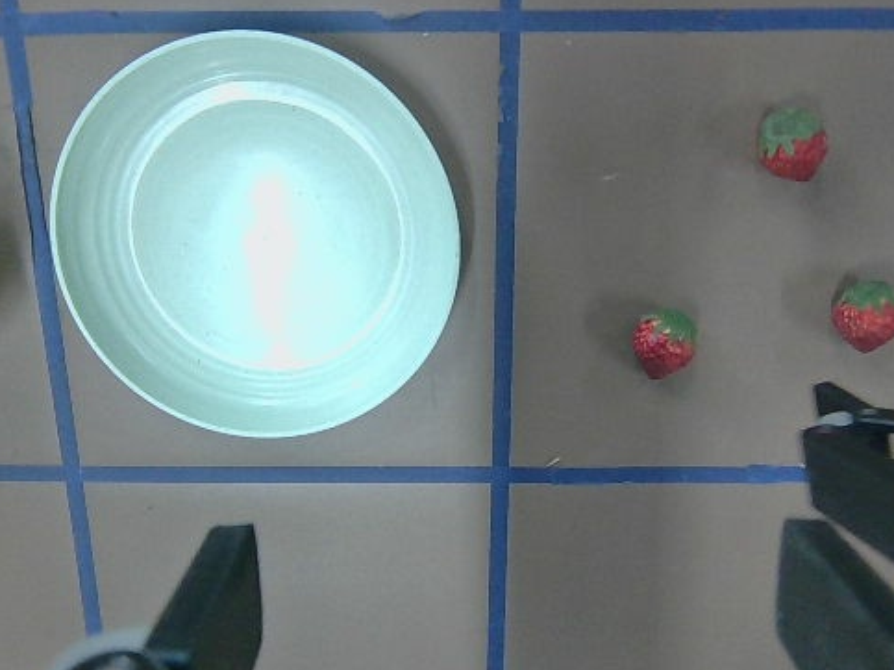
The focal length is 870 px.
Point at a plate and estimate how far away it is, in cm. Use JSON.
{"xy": [258, 237], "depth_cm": 43.6}
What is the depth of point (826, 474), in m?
0.310
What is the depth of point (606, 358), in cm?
46.1
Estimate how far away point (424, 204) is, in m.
0.422
